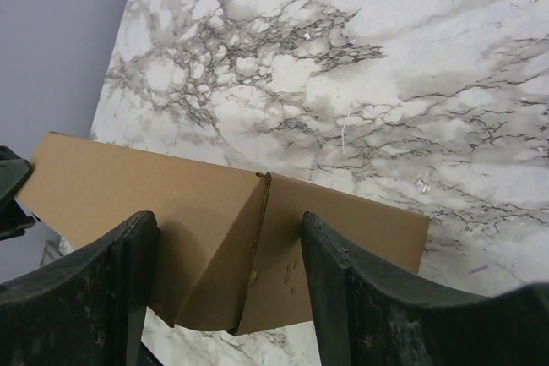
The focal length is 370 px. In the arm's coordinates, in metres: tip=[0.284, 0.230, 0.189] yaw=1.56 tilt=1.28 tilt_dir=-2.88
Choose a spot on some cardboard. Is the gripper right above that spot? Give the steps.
Cardboard: pixel (231, 282)
Going straight down, the gripper lands at: (229, 219)
Offset right in the image ~ 0.011 m
Offset up in the image ~ -0.025 m
Image right, in the arm's axes = (cos(yaw), sin(yaw)) = (cos(1.56), sin(1.56)) = (0.011, 1.000)
Image up, in the arm's axes = (-sin(yaw), cos(yaw)) = (-1.000, 0.011)
Move = offset right * image right + offset up * image up = 0.011 * (0.011, 1.000) + (-0.025) * (-1.000, 0.011) = (0.025, 0.011) m
Target = tip + move = (0.284, 0.230) + (0.025, 0.011) = (0.309, 0.241) m
Length of the move = sqrt(0.025**2 + 0.011**2) = 0.027 m
Lined up (within 0.02 m)? 0.027 >= 0.02, so no
